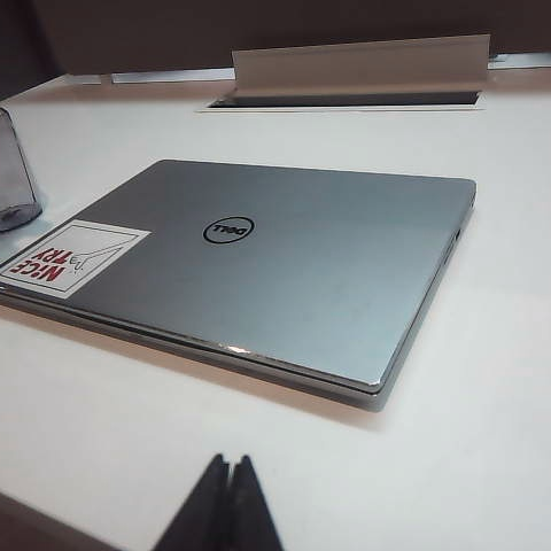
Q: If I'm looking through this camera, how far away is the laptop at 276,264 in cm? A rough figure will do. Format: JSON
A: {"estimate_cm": 35}
